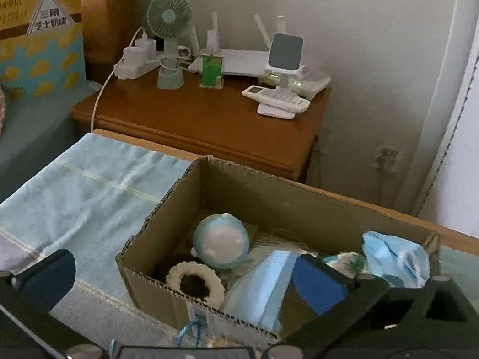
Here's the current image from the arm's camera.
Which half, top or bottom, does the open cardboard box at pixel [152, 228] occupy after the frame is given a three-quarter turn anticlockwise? top
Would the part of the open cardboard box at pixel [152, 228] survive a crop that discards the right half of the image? yes
